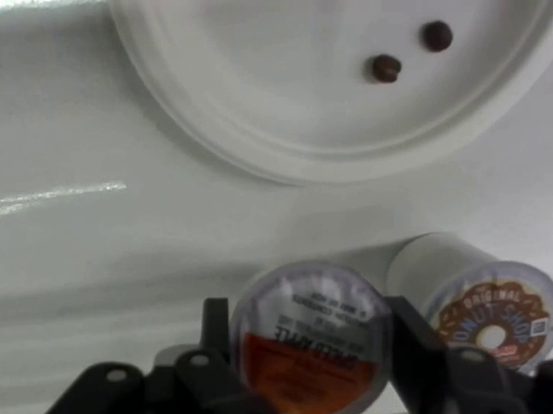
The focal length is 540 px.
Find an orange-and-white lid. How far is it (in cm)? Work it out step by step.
Position in the image: (314, 374)
Endpoints: (251, 283), (378, 395)
Apparent size = √((378 - 251)² + (395 - 283)²) = 169 px
True size ≈ 5.1 cm
Distance from the camera = focal length · true size / apparent size = 540 · 5.1 / 169 = 16.3 cm
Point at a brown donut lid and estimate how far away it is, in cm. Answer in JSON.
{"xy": [491, 315], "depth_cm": 17.2}
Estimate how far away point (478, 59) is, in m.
0.18
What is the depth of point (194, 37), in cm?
17.4
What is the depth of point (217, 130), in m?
0.18
